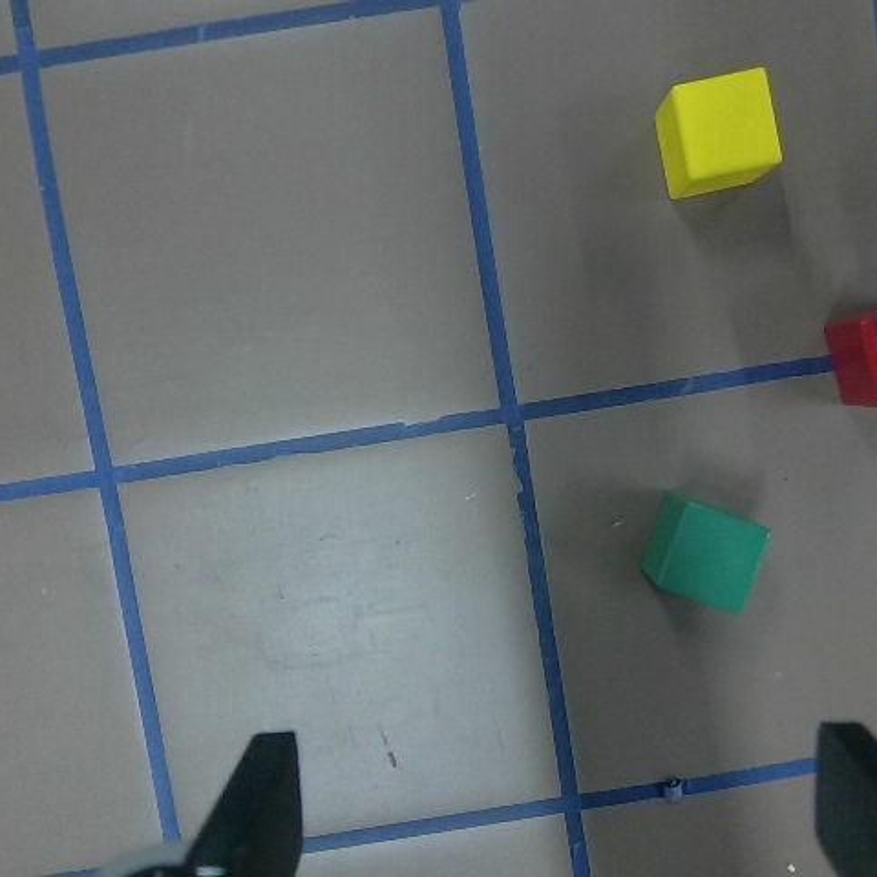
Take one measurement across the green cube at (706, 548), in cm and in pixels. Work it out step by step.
Real size ≈ 4.8 cm
Edges: (689, 596), (721, 510)
Size in the image = sqrt((721 - 689)^2 + (596 - 510)^2) = 92 px
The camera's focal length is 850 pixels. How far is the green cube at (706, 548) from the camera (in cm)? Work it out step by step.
Depth = focal length * real size / size in the image = 850 * 4.8 / 92 = 44.3 cm
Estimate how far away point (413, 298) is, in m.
0.49
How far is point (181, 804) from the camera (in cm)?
50.5
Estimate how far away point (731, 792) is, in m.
0.51
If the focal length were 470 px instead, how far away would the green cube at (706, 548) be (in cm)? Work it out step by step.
Depth = focal length * real size / size in the image = 470 * 4.8 / 92 = 24.5 cm
